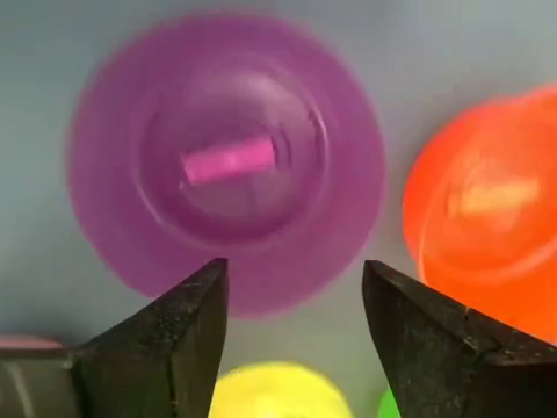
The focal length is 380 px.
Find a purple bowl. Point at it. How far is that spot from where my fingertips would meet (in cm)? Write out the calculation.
Where the fingertips would meet: at (295, 274), depth ≈ 10.9 cm
Purple bowl: at (226, 160), depth ≈ 18.3 cm
Ahead = object depth - fingertip depth = 18.3 - 10.9 = 7.4 cm
Right of the fingertips ≈ -2.6 cm
Down from the fingertips ≈ -4.3 cm
Total distance = sqrt(ahead^2 + right^2 + down^2) = sqrt(7.4^2 + (-2.6)^2 + (-4.3)^2) = 8.9 cm
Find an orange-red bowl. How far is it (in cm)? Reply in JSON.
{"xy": [513, 215], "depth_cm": 20.1}
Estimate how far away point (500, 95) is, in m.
0.18
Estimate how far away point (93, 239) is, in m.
0.20
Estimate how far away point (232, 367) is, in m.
0.23
